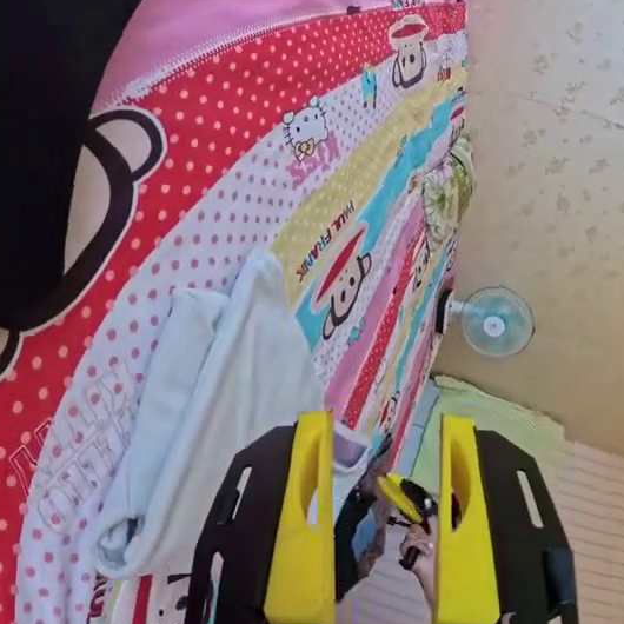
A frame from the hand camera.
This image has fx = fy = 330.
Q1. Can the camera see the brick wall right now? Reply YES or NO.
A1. NO

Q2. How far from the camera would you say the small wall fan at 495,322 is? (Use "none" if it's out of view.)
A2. 1.37 meters

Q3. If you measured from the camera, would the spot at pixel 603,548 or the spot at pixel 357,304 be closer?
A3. the spot at pixel 357,304

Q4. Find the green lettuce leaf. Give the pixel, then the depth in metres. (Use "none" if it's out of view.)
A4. none

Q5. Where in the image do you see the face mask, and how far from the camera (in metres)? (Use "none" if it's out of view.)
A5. none

